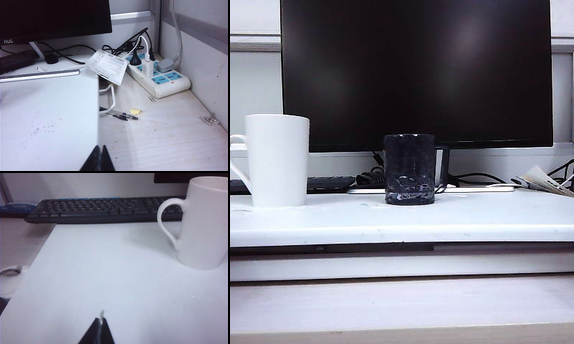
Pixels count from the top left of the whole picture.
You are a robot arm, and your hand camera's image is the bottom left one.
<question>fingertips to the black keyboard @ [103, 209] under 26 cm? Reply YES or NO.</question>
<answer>NO.</answer>
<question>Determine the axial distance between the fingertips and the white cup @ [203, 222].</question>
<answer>0.150 m.</answer>
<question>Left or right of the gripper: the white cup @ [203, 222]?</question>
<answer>Right.</answer>
